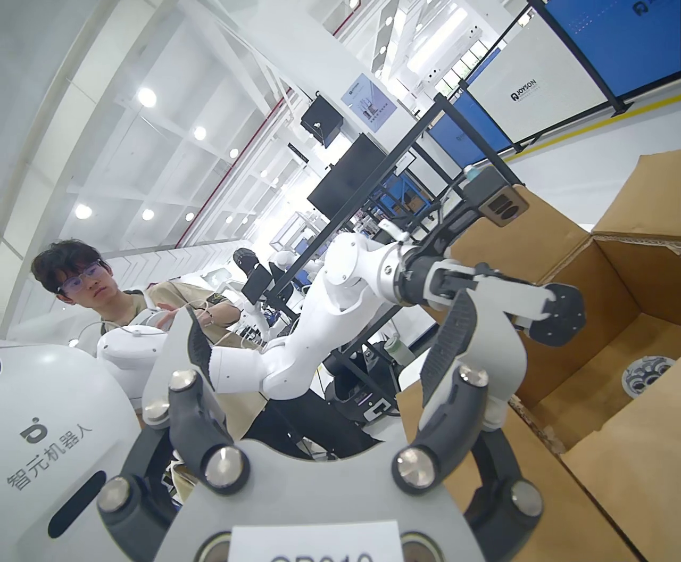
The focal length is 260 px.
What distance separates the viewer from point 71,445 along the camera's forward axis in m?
0.238

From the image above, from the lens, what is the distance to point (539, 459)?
0.202 meters

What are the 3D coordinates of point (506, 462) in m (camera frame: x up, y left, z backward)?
(-0.052, -0.048, -0.071)

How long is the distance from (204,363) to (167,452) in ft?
0.100

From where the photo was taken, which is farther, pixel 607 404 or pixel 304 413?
pixel 304 413

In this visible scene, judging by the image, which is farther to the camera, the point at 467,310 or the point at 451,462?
the point at 467,310

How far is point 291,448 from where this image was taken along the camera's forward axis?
0.864m

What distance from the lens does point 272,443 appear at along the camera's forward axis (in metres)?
0.841

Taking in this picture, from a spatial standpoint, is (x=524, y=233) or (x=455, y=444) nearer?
(x=455, y=444)

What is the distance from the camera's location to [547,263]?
0.356 meters

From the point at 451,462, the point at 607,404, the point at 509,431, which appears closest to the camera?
the point at 451,462

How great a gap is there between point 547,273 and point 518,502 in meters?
0.388

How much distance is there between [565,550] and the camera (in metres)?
0.145

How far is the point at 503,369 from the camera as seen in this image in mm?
77

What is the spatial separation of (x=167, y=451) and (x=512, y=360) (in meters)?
0.106

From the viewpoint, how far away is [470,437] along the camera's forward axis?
6.4 cm

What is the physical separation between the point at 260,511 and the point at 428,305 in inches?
10.40

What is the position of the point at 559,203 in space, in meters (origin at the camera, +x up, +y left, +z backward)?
(0.538, -1.524, -1.707)

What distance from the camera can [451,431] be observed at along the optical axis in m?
0.064

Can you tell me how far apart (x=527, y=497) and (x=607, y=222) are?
40.8 cm

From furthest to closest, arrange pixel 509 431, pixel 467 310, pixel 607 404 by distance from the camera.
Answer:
pixel 607 404
pixel 509 431
pixel 467 310

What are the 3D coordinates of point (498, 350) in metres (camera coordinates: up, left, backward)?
(-0.021, -0.048, -0.078)
